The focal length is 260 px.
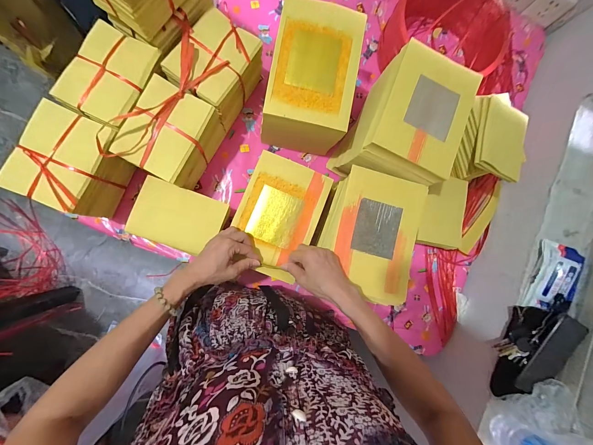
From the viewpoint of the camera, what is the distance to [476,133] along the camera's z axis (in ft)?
1.848

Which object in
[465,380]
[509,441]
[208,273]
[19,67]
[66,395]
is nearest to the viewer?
[66,395]

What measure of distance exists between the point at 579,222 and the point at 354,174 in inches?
20.86

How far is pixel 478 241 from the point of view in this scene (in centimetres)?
69.8

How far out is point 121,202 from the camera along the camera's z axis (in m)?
0.569

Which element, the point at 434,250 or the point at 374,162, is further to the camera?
the point at 434,250

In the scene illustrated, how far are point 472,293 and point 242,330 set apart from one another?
1.903 ft

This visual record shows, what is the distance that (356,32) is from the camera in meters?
0.499

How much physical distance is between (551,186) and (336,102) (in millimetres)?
536

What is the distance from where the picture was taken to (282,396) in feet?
0.782

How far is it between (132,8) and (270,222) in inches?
15.95

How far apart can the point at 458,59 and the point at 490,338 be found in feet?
2.407

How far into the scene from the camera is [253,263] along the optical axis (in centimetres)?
48.6

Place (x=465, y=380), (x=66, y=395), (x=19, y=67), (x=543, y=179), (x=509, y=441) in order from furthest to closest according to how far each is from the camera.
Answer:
(x=19, y=67)
(x=465, y=380)
(x=543, y=179)
(x=509, y=441)
(x=66, y=395)

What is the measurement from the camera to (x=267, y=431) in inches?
7.89

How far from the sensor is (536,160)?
0.666 metres

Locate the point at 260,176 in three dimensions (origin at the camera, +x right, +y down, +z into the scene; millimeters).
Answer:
(-73, -92, 529)

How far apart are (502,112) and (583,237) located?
332mm

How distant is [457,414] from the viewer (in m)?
0.327

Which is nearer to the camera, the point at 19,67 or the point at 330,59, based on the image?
the point at 330,59

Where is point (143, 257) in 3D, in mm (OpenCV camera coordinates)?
(-746, 173, 1277)

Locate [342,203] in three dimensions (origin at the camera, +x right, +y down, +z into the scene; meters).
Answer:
(0.092, -0.039, 0.519)
